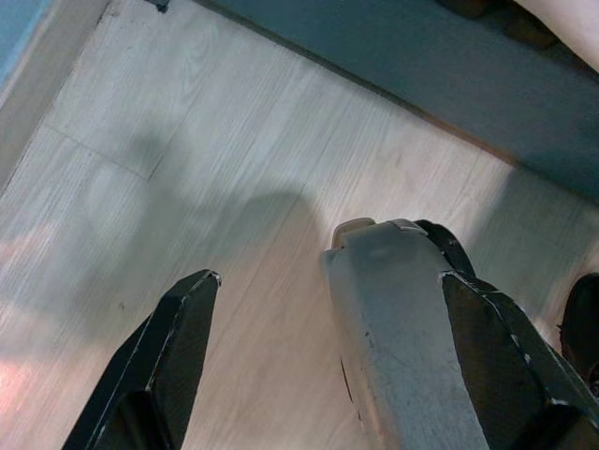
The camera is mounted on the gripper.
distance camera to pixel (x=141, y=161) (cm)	50.6
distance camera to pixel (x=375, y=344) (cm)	12.4
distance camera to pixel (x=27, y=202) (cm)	50.2
